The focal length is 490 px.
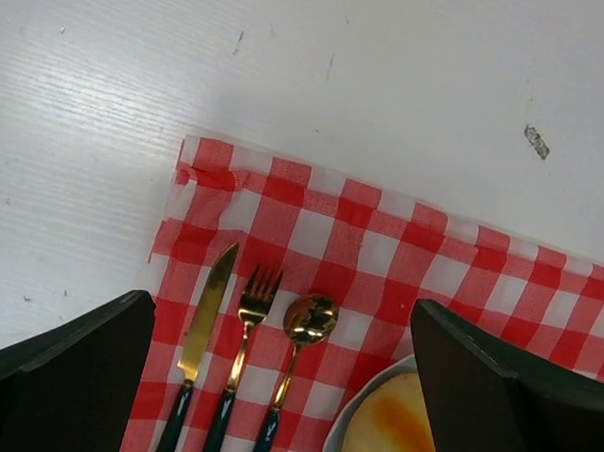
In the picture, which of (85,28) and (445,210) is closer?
(85,28)

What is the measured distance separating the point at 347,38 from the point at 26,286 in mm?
282

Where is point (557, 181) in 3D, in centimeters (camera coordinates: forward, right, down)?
(38.9, 20.6, -3.6)

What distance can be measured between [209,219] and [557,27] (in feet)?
0.969

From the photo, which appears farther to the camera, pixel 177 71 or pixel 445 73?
pixel 445 73

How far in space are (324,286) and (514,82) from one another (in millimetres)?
211

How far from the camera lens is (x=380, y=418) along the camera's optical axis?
318 mm

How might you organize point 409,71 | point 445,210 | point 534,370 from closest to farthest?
point 534,370 → point 409,71 → point 445,210

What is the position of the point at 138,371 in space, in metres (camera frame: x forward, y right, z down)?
(0.137, -0.047, 0.042)

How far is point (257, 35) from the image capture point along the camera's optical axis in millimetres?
330

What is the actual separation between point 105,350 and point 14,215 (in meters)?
0.258

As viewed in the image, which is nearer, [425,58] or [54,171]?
[54,171]

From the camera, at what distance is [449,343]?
11.3cm

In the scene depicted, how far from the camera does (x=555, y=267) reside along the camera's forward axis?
0.387 meters

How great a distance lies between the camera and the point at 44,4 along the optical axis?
30.4 centimetres

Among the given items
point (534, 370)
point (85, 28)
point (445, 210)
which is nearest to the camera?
point (534, 370)

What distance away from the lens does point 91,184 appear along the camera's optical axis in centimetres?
32.6

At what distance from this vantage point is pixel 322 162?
352mm

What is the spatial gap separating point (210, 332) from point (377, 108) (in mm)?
204

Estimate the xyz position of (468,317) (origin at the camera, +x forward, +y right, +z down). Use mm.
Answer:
(381, 132, 73)

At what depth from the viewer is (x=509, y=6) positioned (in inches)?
14.11

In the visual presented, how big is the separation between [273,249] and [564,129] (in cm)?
24.8

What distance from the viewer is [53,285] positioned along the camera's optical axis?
13.10 inches
